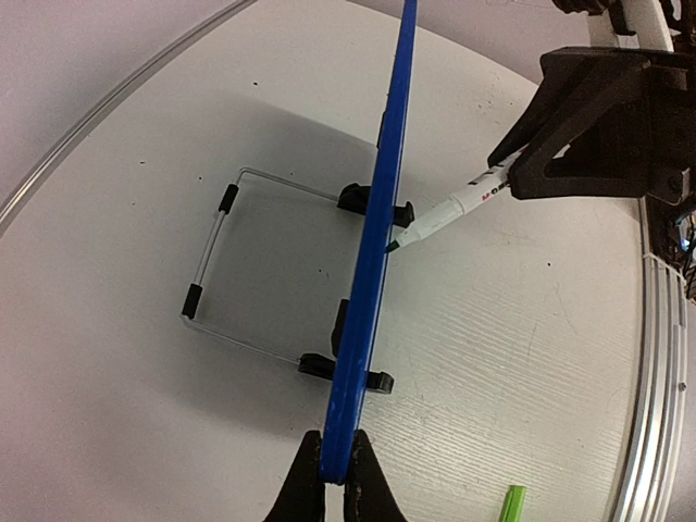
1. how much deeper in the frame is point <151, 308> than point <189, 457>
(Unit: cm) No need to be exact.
5 cm.
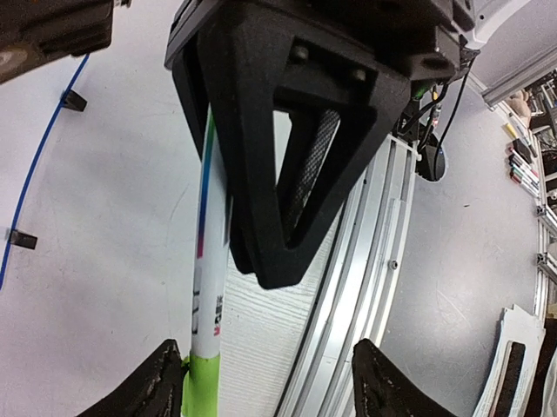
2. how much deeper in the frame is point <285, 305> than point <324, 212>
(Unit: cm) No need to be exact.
20 cm.
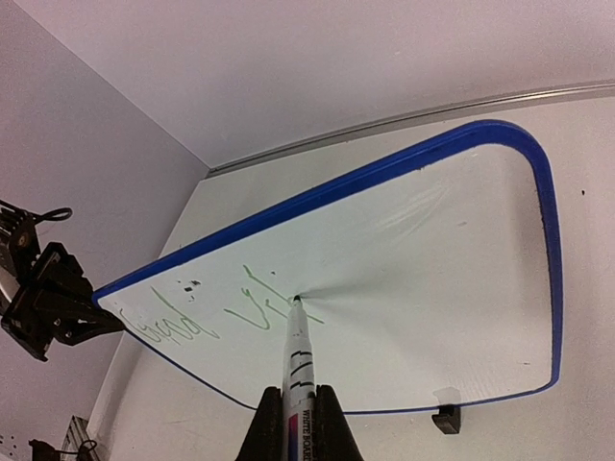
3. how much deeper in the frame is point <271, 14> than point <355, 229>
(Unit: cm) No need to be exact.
30 cm.
